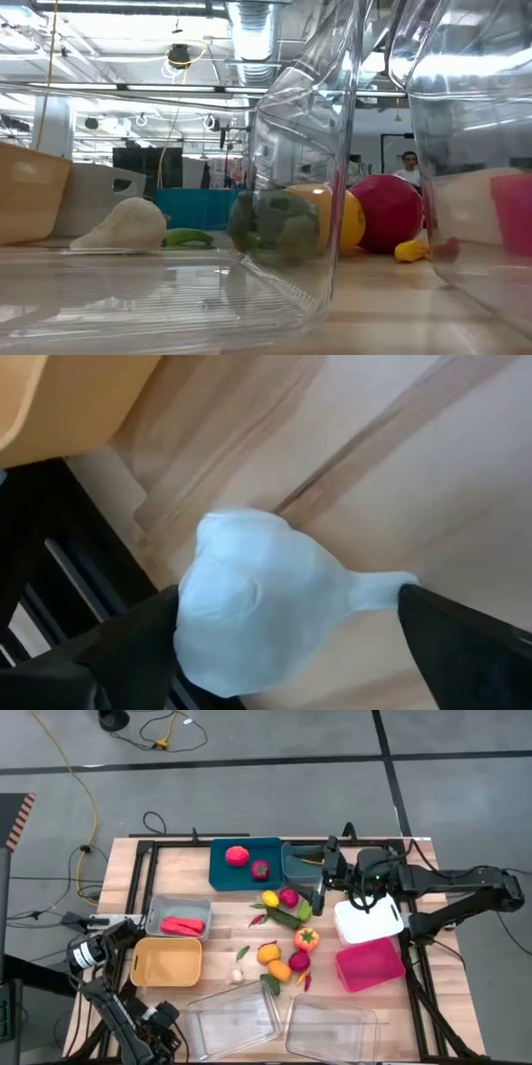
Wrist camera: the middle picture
Operator: What's the lateral misalignment of the white garlic bulb at (x=250, y=598) relative to the jaws?
Robot: Left: 1.3 cm
Operator: on the wrist cam picture how far up or down is the white garlic bulb at (x=250, y=598) from where the fingers aim
Robot: Up: 0.9 cm
